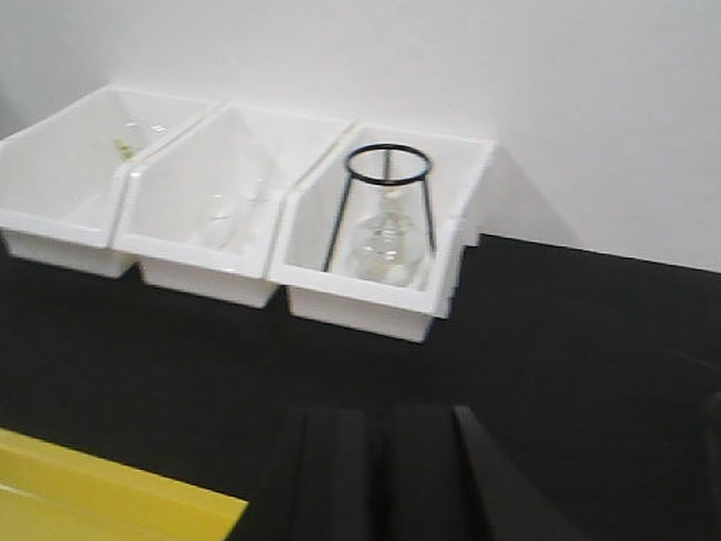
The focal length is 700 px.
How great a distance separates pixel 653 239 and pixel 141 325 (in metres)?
0.522

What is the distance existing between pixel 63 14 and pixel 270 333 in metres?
0.469

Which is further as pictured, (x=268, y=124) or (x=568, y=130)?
(x=268, y=124)

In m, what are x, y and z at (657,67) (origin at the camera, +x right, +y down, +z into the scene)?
(0.272, -0.186, 0.641)

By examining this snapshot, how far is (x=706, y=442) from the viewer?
54.0 centimetres

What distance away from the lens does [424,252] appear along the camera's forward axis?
2.232ft

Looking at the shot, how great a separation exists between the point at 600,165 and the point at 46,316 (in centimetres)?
55.9

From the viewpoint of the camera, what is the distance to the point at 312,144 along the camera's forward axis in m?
0.789

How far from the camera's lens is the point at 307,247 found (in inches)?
25.91

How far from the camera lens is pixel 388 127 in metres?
0.757

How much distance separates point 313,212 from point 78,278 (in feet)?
0.832

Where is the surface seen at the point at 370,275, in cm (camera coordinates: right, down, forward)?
(1.0, 0.5, 69.4)

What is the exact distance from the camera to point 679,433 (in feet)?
1.793

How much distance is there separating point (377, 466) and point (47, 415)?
21.00 inches

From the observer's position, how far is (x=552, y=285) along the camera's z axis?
0.709 meters

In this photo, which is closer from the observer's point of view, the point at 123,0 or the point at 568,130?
the point at 568,130

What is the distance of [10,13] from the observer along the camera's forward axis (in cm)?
84.0

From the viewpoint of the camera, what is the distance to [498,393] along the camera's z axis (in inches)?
22.92

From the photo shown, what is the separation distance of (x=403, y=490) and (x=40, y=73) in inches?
36.11

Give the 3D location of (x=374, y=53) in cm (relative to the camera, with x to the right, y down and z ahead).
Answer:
(1.5, -22.3, 72.1)

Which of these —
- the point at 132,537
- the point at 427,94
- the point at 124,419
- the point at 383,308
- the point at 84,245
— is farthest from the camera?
the point at 427,94

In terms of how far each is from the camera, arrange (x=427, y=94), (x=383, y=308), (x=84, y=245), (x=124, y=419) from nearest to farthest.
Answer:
1. (x=124, y=419)
2. (x=383, y=308)
3. (x=84, y=245)
4. (x=427, y=94)

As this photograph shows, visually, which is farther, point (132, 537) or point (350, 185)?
point (350, 185)
